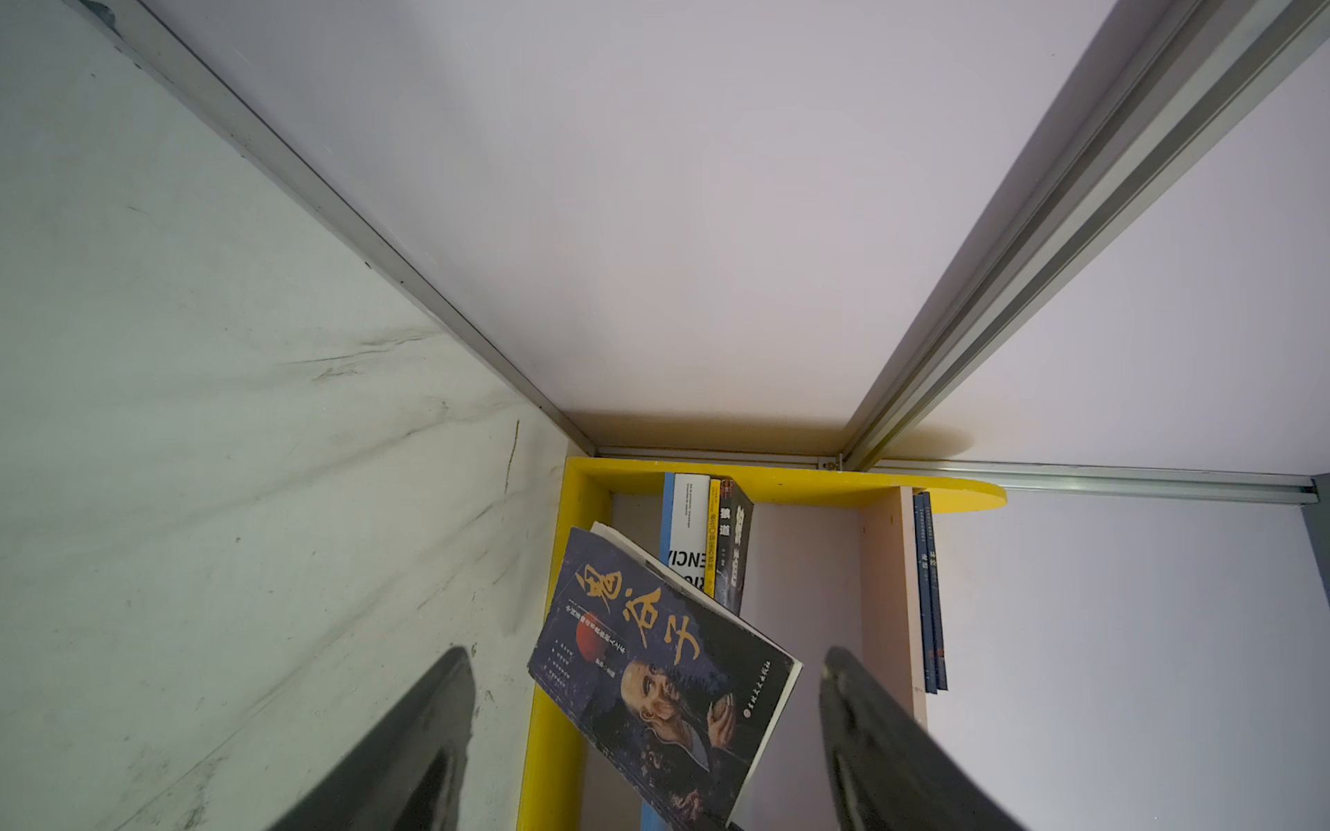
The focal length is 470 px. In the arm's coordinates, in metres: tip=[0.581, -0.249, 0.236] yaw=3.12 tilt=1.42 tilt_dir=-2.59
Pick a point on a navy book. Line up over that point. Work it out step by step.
Navy book: at (667, 679)
Spot straight below the gripper: left of the picture
Gap right in the picture ≈ 0.314 m
Gap up in the picture ≈ -0.131 m
Picture right, in the arm's axes = (cos(yaw), sin(yaw)) = (cos(3.12), sin(3.12)) = (-1.000, 0.022)
Picture up, in the arm's axes = (-sin(yaw), cos(yaw)) = (-0.022, -1.000)
Move = gap right · picture right + gap up · picture up = 0.314 · (-1.000, 0.022) + (-0.131) · (-0.022, -1.000) = (-0.311, 0.138) m
Target = tip + move = (0.581, -0.249) + (-0.311, 0.138) = (0.270, -0.111) m
Length of the move = √((-0.311)² + 0.138²) = 0.340 m
Already lined up (within 0.02 m)? 0.340 ≥ 0.02, so no
